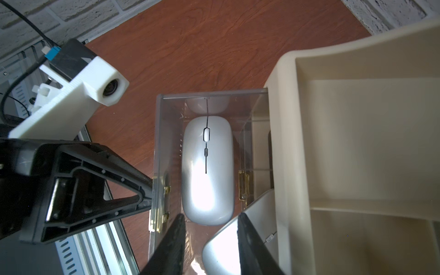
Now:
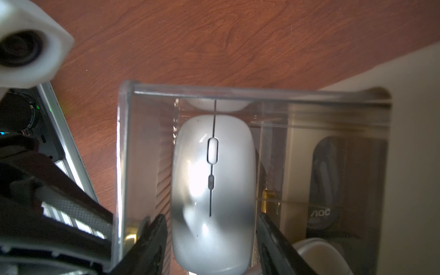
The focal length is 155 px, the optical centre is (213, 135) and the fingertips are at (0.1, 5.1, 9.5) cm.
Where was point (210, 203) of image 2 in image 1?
[206, 165]
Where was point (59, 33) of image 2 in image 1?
[125, 80]
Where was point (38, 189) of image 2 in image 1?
[109, 157]
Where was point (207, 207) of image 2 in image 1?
[204, 167]
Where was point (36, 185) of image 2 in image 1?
[108, 155]
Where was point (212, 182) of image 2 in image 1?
[207, 152]
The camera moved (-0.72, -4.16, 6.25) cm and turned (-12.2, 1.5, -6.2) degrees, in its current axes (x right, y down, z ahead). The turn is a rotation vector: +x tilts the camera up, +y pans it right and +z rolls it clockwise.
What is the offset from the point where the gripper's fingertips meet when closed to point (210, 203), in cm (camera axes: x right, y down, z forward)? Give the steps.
Match in image 1: (206, 165)
Lens distortion: small
With the camera's turn undone = (206, 165) rotated by (12.2, -1.5, 6.2) degrees = (201, 131)
Disparity in y = 131 − 203 = -72 px
Pixels from centre = 131 − 135 = -4 px
Depth = (focal length × move down − pixels from centre × move ahead) ÷ disparity = (155 × (-4.16) − (-4) × 6.25) ÷ (-72) = (-644.8 − (-25)) ÷ (-72) = -619.8 ÷ (-72) = 8.6 cm
Right of the camera ≈ -0.2 cm
Down from the camera ≈ 3.5 cm
From the fingertips = (right, down, depth) − fingertips = (-0.2, 3.5, 8.6) − (0.1, 5.1, 9.5) = (-0.3, -1.6, -0.9) cm
If I closed now, would that point be between the fingertips? maybe
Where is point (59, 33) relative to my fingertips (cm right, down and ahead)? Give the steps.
Match in image 1: (125, 80)
Lens distortion: small
With the camera's turn undone = (125, 80) rotated by (12.2, -1.5, 6.2) degrees = (118, 27)
Disparity in x = 118 − 59 = 59 px
Pixels from centre = 118 − 213 = -95 px
Depth = (focal length × move right − pixels from centre × move ahead) ÷ disparity = (155 × (-0.72) − (-95) × 6.25) ÷ 59 = (-111.6 − (-593.75)) ÷ 59 = 482.15 ÷ 59 = 8.2 cm
Right of the camera ≈ -8.2 cm
Down from the camera ≈ -5.0 cm
From the fingertips = (right, down, depth) − fingertips = (-8.2, -5.0, 8.2) − (0.1, 5.1, 9.5) = (-8.3, -10.1, -1.3) cm
If I closed now, would that point be between the fingertips? no
